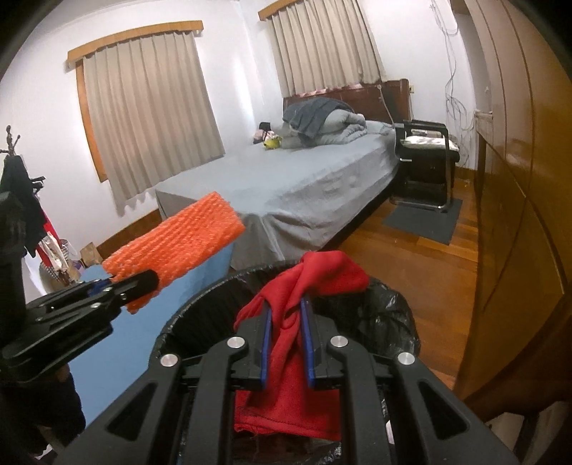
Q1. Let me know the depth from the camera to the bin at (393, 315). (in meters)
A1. The bin at (393, 315) sits about 0.220 m away.

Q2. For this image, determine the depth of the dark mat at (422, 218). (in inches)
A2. Roughly 50.7 in.

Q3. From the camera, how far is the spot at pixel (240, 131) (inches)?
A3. It's about 113.9 in away.

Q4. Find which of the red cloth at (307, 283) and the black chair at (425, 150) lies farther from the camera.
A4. Probably the black chair.

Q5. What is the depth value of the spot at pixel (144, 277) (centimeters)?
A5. It's about 14.2 cm away.

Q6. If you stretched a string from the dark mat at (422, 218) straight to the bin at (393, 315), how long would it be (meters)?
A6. Around 1.357 m, point to point.

